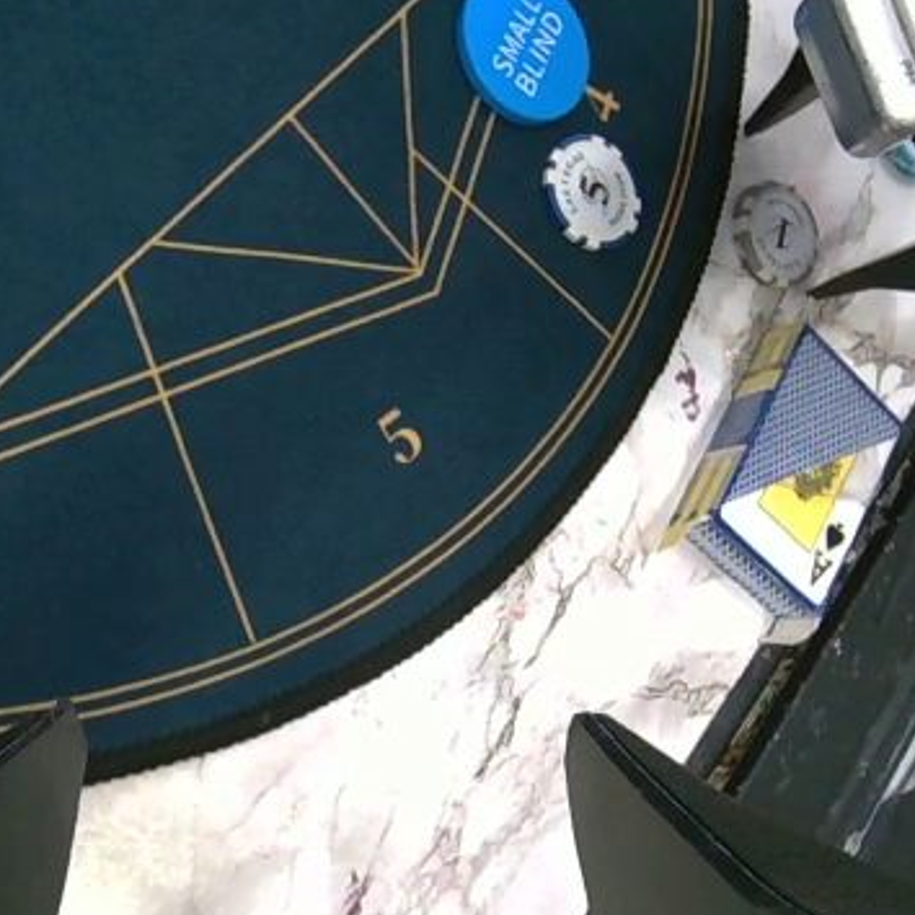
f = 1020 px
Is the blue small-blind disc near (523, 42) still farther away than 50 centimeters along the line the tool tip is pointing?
nope

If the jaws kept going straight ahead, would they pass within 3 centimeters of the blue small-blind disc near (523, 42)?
nope

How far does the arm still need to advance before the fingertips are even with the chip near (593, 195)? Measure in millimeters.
252 millimeters

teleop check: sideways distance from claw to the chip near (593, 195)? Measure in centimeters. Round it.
right 8 centimeters

